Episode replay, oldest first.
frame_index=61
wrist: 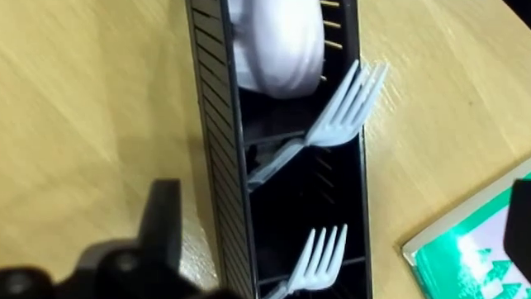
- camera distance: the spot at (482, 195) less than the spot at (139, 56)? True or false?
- False
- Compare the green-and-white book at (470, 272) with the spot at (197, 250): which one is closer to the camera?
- The spot at (197, 250)
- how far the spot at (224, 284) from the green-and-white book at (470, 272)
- About 19.2 cm
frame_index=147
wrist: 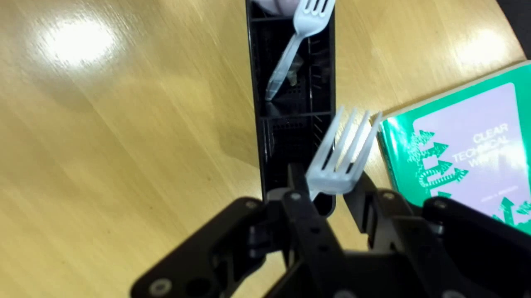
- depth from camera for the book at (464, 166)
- About 35.7 cm
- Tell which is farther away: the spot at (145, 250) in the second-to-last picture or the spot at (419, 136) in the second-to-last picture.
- The spot at (419, 136) in the second-to-last picture
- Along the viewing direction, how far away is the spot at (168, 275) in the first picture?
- About 11.1 cm
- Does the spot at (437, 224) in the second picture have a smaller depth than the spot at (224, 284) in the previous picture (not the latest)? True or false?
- True
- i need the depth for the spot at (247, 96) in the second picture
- About 33.0 cm
